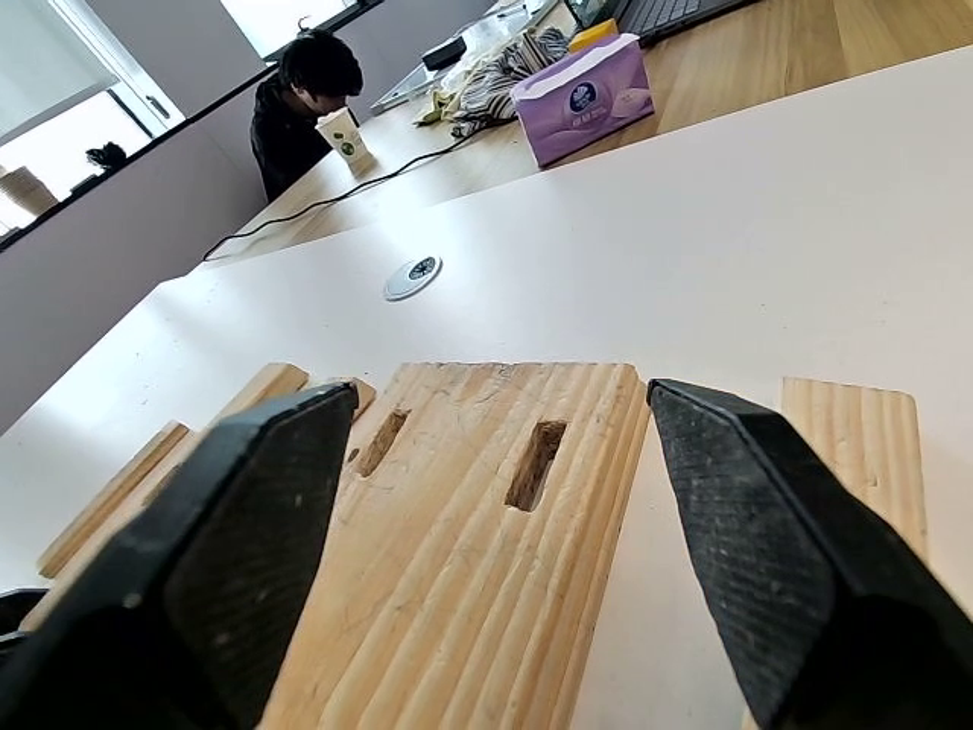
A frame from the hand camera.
Suppose the laptop located at x=654, y=22 were placed in the white paper cup located at x=336, y=128's spot. Would it appear smaller in the camera image than it does now?
Answer:
yes
Seen from the camera, is the motion right or left when the hand shifts sideways from where the laptop located at x=654, y=22 is to where the white paper cup located at x=336, y=128 is?
Answer:
left
If you faced the camera, which of your ears, left or right, would be nearer to the white paper cup located at x=336, y=128?
Answer:
right
